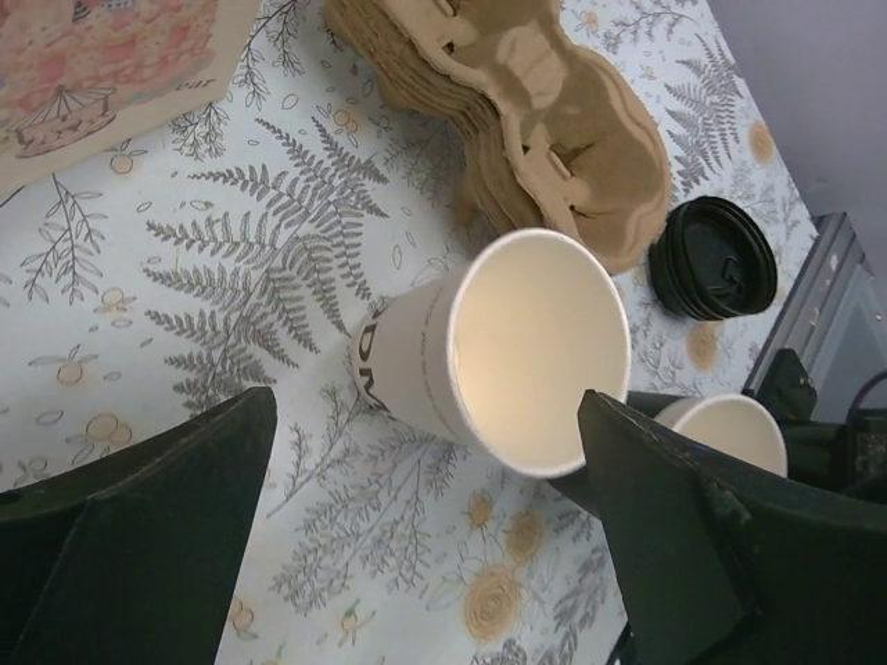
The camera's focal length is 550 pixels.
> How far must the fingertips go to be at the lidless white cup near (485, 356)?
The Euclidean distance from the gripper fingertips to the lidless white cup near (485, 356) is 11.4 cm.
